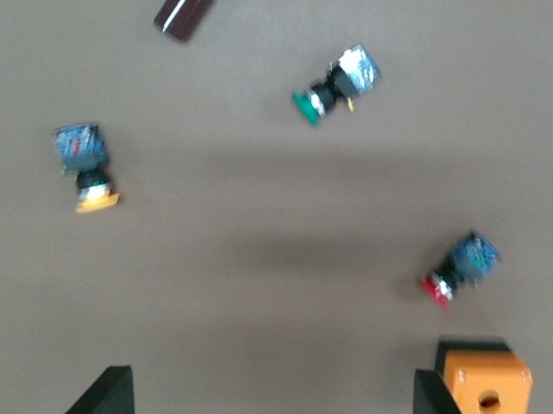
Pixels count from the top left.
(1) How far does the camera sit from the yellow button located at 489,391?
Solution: About 460 mm.
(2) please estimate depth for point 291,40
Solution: About 441 mm.
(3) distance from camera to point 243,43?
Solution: About 445 mm.
